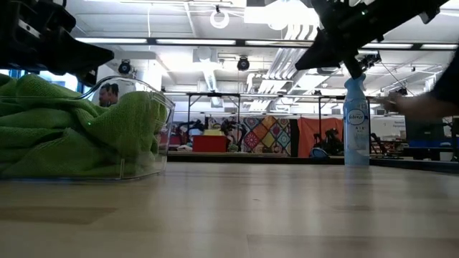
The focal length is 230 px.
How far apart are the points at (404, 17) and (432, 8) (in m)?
0.03
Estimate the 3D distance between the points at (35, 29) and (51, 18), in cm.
3.2
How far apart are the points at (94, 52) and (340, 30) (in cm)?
40.5
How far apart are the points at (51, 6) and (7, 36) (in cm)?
11.2
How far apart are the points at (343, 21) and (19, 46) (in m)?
0.48
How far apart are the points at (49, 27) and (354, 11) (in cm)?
51.1
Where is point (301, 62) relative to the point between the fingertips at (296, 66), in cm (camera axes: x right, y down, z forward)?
0.6, -0.3, -1.5
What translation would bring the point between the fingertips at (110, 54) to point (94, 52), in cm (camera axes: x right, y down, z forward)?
-2.1, 0.1, -1.0
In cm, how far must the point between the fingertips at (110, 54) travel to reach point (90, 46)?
3.0
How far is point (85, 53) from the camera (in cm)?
36.5
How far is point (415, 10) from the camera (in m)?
0.36
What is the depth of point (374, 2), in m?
0.38
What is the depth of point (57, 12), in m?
0.38
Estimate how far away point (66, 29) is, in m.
0.41
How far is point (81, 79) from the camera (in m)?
0.43
